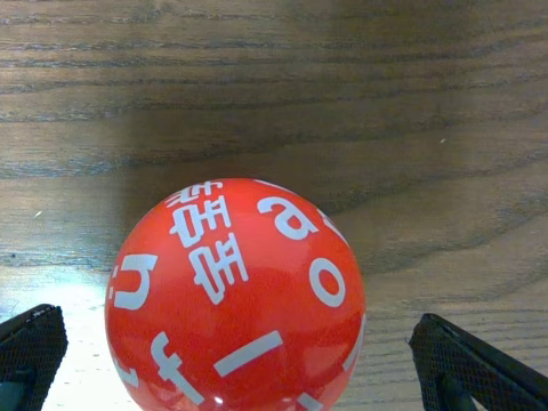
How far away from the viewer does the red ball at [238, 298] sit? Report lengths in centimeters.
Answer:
6.8 centimeters.
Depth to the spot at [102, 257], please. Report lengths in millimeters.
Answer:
The spot at [102, 257] sits about 120 millimeters away.
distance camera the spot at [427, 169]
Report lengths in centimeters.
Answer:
About 13.6 centimeters from the camera.
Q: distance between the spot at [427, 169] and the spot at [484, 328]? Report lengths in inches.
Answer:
~2.5 inches
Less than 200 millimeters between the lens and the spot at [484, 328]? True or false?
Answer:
true
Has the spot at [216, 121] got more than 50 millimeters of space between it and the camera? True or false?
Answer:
true
